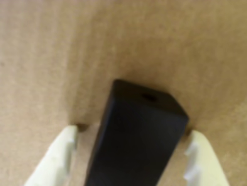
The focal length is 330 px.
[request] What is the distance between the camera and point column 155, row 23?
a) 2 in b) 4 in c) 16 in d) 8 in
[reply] b)
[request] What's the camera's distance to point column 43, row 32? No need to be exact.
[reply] 4 in
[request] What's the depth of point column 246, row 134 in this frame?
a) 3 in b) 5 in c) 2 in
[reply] b)
